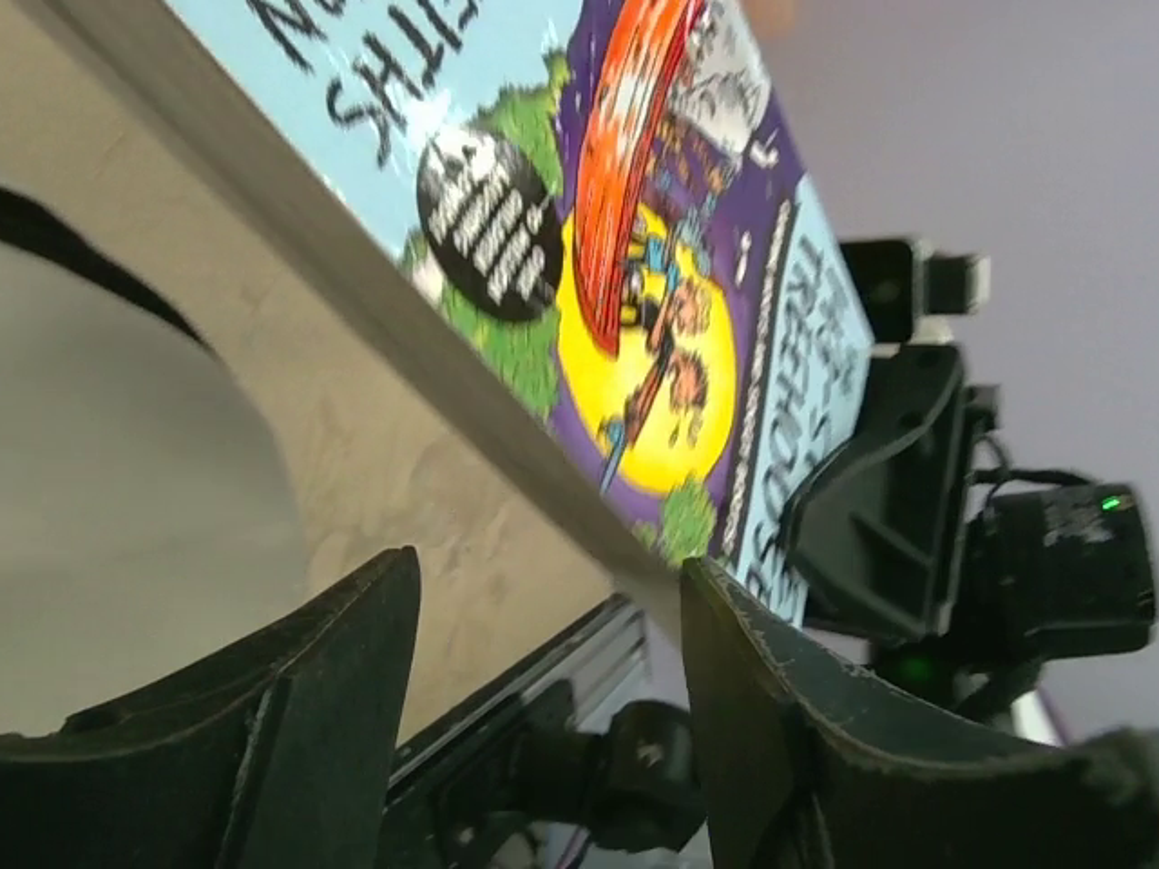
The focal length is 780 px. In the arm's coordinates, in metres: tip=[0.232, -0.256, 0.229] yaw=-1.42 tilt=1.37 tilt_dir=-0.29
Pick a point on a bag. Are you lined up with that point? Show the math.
Bag: at (57, 542)
Going straight down, the gripper lands at: (117, 582)
Gap right in the picture ≈ -0.016 m
Gap up in the picture ≈ 0.008 m
Picture right, in the arm's axes = (cos(yaw), sin(yaw)) = (cos(-1.42), sin(-1.42)) = (0.150, -0.989)
Picture up, in the arm's axes = (-sin(yaw), cos(yaw)) = (0.989, 0.150)
Move = gap right × picture right + gap up × picture up = -0.016 × (0.150, -0.989) + 0.008 × (0.989, 0.150) = (0.006, 0.017) m
New position = tip + move = (0.232, -0.256) + (0.006, 0.017) = (0.238, -0.239) m
Distance to move = √(0.006² + 0.017²) = 0.018 m
Lined up (within 0.02 m)? 0.018 < 0.02, so yes
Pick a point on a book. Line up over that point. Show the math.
Book: at (547, 145)
Going straight down, the gripper lands at: (117, 582)
Gap right in the picture ≈ -0.035 m, after correcting for the viewing angle (in raw pixels, the point is right of the landing spot)
Gap up in the picture ≈ 0.065 m
Picture right, in the arm's axes = (cos(yaw), sin(yaw)) = (cos(-1.42), sin(-1.42)) = (0.150, -0.989)
Picture up, in the arm's axes = (-sin(yaw), cos(yaw)) = (0.989, 0.150)
Move = gap right × picture right + gap up × picture up = -0.035 × (0.150, -0.989) + 0.065 × (0.989, 0.150) = (0.059, 0.044) m
New position = tip + move = (0.232, -0.256) + (0.059, 0.044) = (0.291, -0.212) m
Distance to move = √(0.059² + 0.044²) = 0.074 m
Already lined up (within 0.02 m)? 0.074 ≥ 0.02, so no
